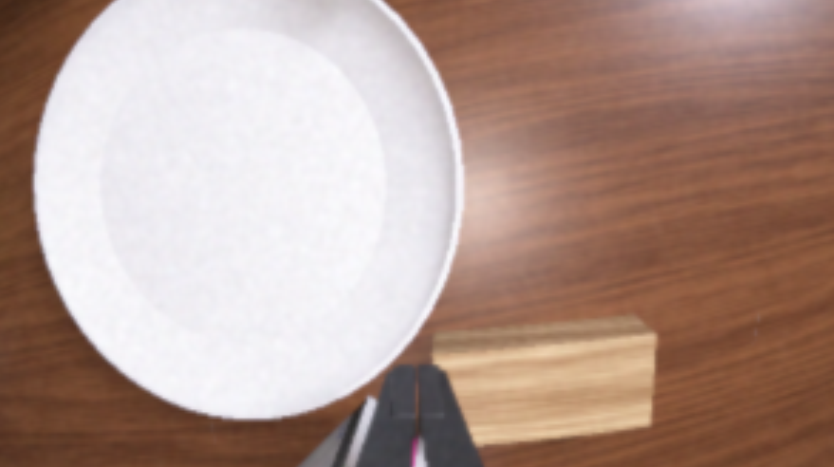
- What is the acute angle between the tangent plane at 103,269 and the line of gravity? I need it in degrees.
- Roughly 68°.
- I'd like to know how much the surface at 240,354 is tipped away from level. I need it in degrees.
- Roughly 21°.
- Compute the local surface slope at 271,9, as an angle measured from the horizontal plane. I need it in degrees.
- Roughly 23°.
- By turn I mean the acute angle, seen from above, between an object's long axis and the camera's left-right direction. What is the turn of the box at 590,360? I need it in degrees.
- Roughly 6°.
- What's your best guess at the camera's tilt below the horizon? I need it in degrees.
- Roughly 81°.
